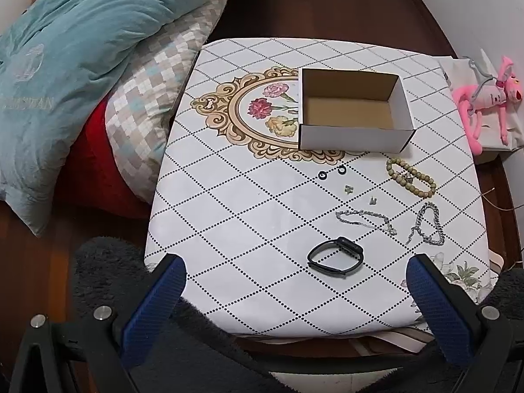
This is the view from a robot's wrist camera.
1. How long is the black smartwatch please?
Roughly 7.8 cm
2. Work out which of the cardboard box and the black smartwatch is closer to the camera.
The black smartwatch
